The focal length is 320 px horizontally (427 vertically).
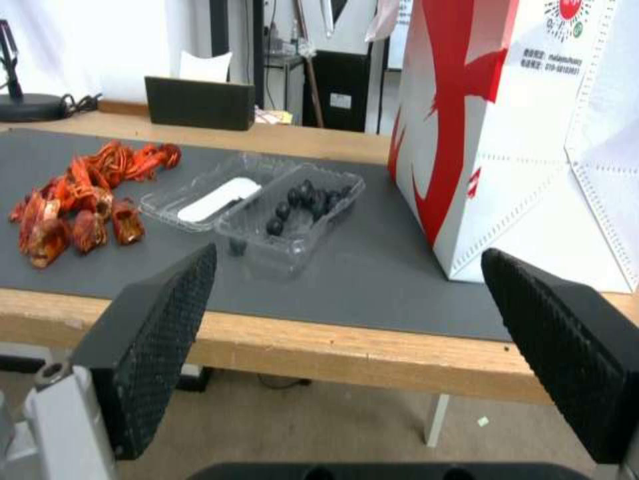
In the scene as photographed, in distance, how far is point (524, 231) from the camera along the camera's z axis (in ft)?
1.02

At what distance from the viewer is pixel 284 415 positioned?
3.527ft

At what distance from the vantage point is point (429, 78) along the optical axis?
0.37 m

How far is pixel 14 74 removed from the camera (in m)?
0.69

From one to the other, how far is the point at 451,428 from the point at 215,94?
1012 millimetres

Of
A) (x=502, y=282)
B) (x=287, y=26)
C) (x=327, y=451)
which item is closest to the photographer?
(x=502, y=282)

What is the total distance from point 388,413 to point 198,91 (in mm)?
946

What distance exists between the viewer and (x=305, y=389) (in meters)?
1.16

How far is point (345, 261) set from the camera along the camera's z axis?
1.119ft

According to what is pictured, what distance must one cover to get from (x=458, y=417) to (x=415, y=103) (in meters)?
0.93

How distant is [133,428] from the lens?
75mm

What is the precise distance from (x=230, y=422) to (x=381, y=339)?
37.15 inches

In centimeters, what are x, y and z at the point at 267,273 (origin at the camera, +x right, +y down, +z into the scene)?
(-5.3, 2.4, 31.2)

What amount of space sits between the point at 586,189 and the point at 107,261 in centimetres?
45.3

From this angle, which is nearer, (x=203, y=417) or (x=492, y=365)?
(x=492, y=365)

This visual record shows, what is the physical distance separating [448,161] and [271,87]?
167.4cm

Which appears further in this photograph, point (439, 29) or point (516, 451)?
point (516, 451)

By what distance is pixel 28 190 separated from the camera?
0.41m

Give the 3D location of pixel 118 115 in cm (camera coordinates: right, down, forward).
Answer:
(-50.7, -23.3, 78.9)

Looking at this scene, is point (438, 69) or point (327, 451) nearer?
point (438, 69)

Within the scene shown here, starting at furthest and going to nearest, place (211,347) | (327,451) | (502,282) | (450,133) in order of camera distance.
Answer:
(327,451), (450,133), (211,347), (502,282)

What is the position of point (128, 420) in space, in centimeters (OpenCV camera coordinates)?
(-4.5, 3.1, 7.3)

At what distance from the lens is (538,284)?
9.4 cm
